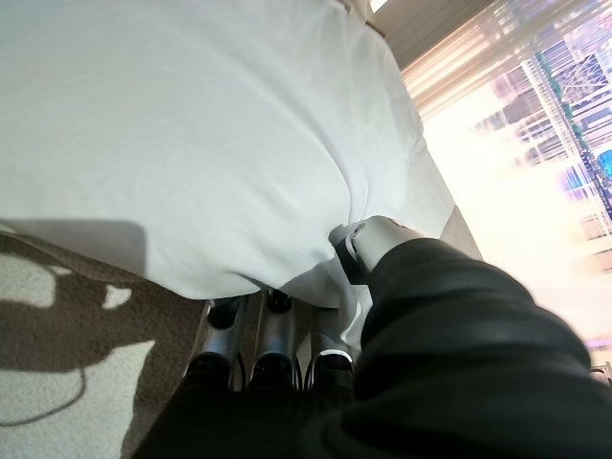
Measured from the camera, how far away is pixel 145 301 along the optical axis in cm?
30.4

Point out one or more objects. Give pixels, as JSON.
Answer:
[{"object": "cloth", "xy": [191, 143]}]

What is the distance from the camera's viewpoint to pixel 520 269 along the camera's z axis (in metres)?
1.72

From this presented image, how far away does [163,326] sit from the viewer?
307mm

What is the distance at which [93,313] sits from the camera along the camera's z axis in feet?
0.91

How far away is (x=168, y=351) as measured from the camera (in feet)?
1.00
